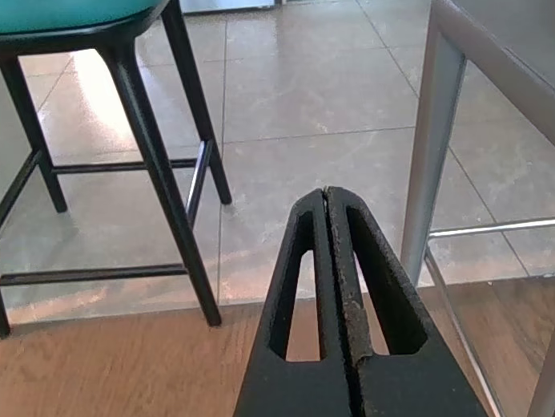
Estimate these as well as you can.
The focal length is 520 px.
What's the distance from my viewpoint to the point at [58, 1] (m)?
It's about 0.602 metres away.
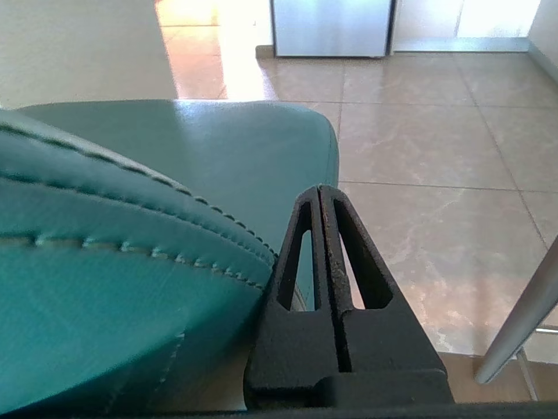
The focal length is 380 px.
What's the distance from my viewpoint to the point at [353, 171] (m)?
It's about 1.407 metres away.
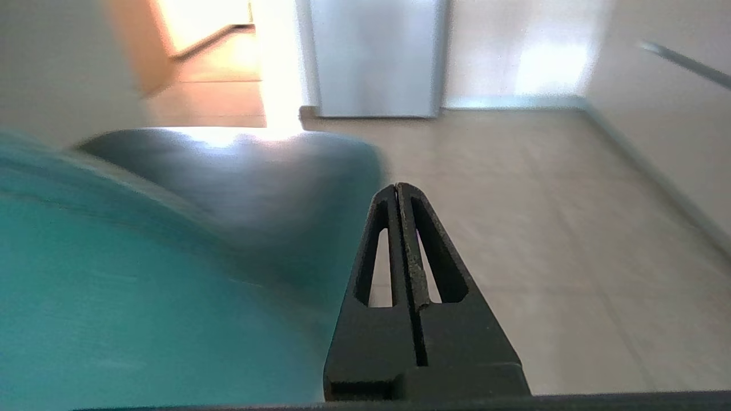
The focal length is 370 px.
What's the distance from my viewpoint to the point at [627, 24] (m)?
It's about 1.477 metres away.
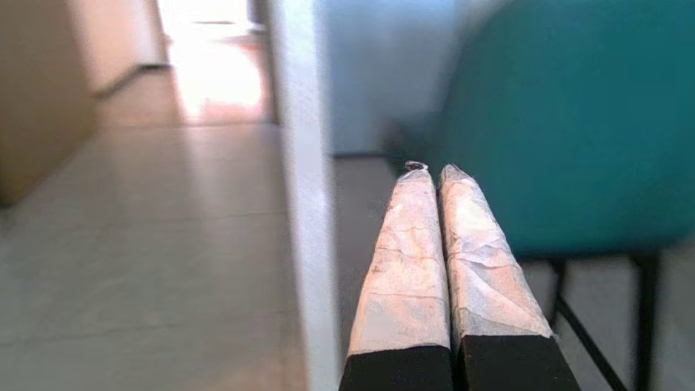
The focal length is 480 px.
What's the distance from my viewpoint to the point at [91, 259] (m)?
It's about 1.625 metres away.
